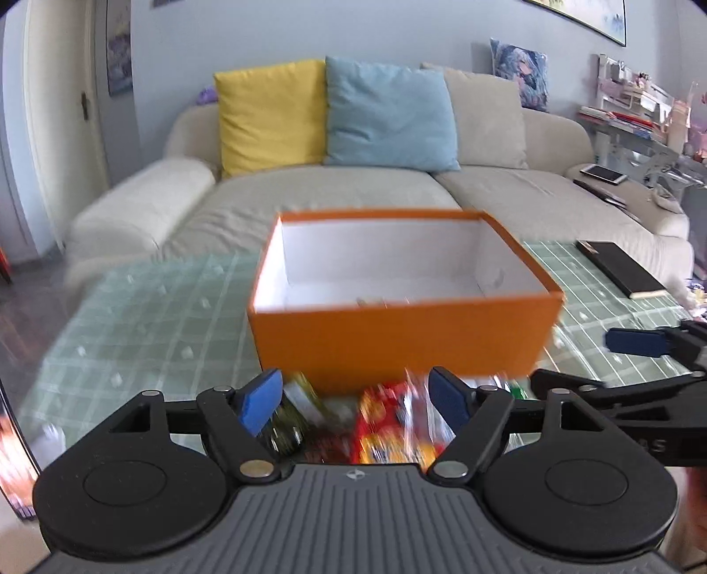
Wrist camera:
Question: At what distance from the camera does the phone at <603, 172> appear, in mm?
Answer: 1097 millimetres

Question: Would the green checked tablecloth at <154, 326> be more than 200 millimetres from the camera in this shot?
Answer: Yes

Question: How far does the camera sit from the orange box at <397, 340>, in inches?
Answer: 11.1 inches

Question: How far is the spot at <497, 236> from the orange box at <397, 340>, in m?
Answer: 0.238 metres

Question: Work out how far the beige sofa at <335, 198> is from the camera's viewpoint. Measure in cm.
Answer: 77.2 centimetres

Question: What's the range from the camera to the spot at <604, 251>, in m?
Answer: 0.588 metres

